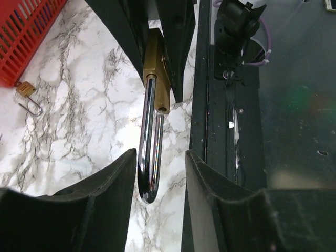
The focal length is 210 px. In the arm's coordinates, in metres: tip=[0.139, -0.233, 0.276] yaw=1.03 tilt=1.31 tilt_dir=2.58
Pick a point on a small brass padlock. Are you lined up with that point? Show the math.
Small brass padlock: at (25, 89)
Spot straight below the gripper: (157, 197)
Gap right in the image ≈ -0.287 m
Gap up in the image ≈ 0.214 m
Image right, in the arm's axes = (cos(yaw), sin(yaw)) = (cos(1.03), sin(1.03)) = (0.515, 0.857)
Image up, in the arm's axes = (-sin(yaw), cos(yaw)) = (-0.857, 0.515)
Move = gap right × image right + gap up × image up = -0.287 × (0.515, 0.857) + 0.214 × (-0.857, 0.515) = (-0.331, -0.136) m
Target = tip + move = (0.139, -0.233) + (-0.331, -0.136) = (-0.192, -0.369) m
Length of the move = √((-0.331)² + (-0.136)²) = 0.358 m
Lined up (within 0.02 m)? 0.358 ≥ 0.02, so no
